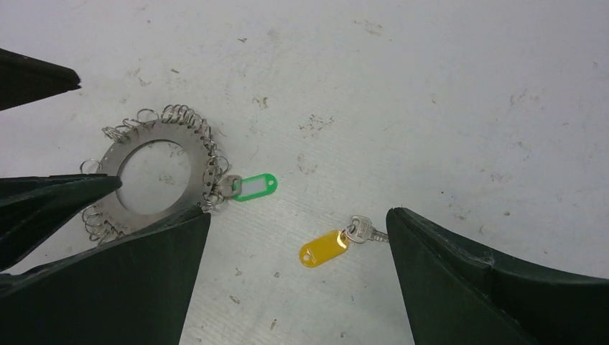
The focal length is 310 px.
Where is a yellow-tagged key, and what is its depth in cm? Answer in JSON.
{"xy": [326, 247], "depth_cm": 29.2}
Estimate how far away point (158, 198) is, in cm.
33.0
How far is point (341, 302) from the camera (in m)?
0.276
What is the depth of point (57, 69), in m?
0.215
